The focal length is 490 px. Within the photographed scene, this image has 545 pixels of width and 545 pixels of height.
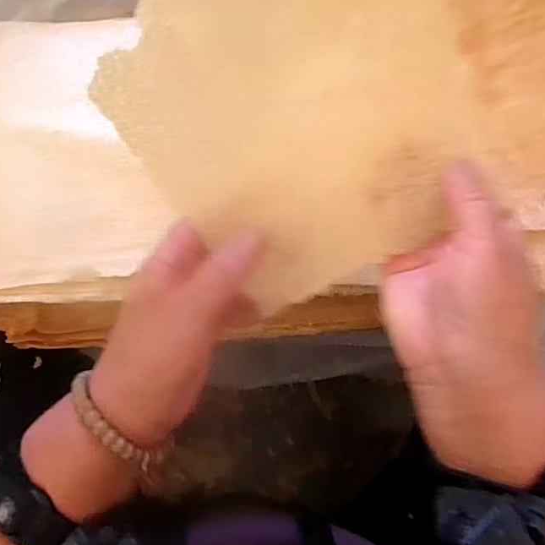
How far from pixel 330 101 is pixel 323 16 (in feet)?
0.16

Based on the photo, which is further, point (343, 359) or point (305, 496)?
point (305, 496)

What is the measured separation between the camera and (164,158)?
0.863 ft

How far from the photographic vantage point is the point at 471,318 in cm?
27.6

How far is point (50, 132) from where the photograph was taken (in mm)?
404

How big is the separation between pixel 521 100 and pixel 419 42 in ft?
0.24

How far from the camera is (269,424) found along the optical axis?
0.89 m

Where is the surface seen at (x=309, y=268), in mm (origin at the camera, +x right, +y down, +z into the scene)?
(21, -5, 324)

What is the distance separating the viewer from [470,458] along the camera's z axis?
0.941ft

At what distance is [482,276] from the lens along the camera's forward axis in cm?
27.7

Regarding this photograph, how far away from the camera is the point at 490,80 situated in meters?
0.32

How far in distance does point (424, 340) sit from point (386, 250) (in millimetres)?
61

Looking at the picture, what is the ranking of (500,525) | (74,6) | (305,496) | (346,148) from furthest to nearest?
(305,496), (74,6), (346,148), (500,525)

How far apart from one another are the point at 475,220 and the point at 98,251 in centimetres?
26.1

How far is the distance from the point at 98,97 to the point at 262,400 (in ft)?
2.43

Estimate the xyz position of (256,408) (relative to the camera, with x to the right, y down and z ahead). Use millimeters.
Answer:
(-36, 227, 891)

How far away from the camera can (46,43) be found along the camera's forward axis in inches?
16.94

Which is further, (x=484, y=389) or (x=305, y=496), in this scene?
(x=305, y=496)

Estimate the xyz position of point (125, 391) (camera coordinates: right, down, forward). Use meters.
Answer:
(-0.078, 0.061, 0.258)

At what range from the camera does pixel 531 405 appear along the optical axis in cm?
27.7

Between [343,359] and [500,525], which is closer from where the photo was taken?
[500,525]

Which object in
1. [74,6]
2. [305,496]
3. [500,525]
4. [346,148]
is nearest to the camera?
[500,525]

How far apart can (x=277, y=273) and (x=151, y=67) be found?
149 mm
